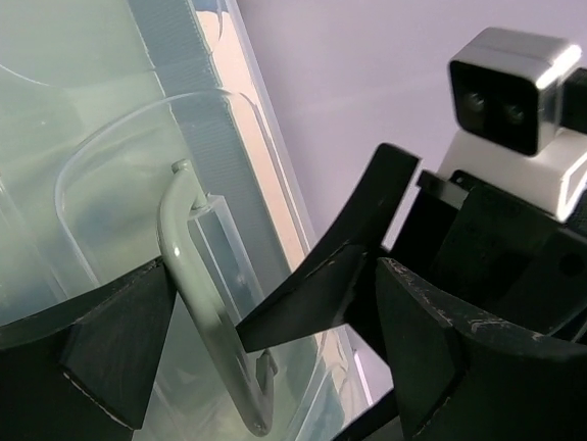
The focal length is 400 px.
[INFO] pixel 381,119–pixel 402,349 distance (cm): 55.1
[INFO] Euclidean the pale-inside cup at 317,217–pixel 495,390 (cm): not in the image
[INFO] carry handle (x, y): 202,309
